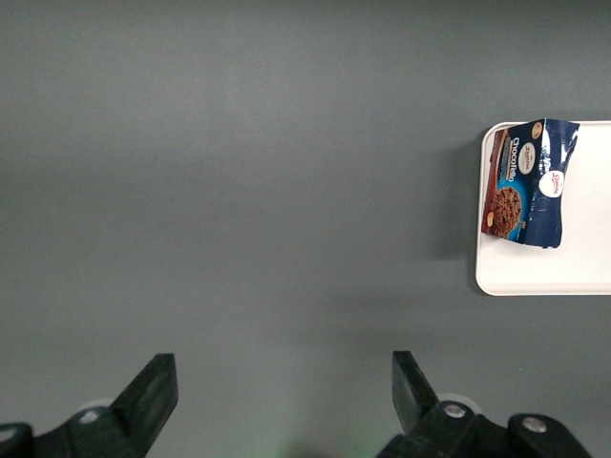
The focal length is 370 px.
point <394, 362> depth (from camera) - 14.4cm
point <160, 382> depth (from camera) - 13.0cm
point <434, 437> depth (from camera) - 9.0cm
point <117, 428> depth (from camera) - 9.9cm
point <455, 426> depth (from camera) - 9.7cm
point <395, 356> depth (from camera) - 14.4cm
